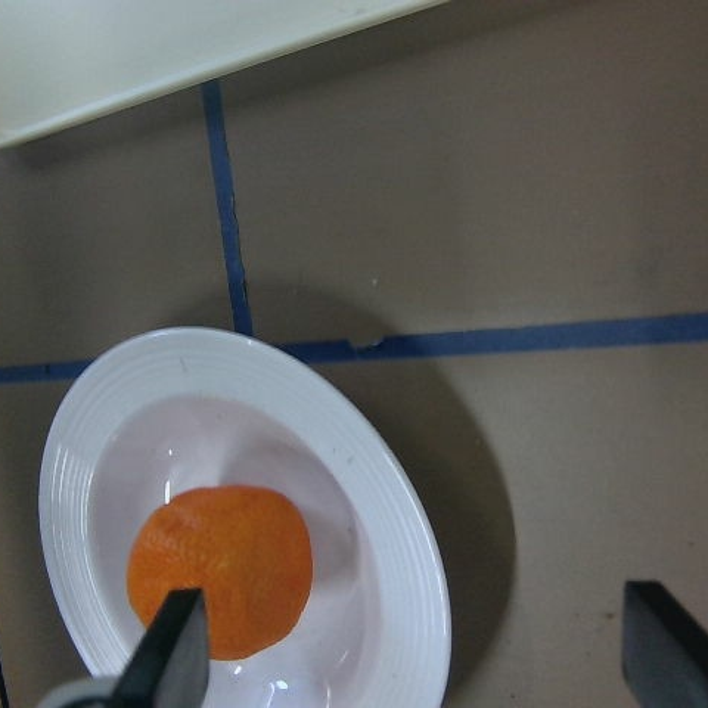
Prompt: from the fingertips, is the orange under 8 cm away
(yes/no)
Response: no

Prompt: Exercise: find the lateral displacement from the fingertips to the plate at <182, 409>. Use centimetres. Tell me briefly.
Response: 9.3 cm left, roughly.

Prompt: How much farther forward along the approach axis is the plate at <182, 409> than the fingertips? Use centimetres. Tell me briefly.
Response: Looks like 15.4 cm.

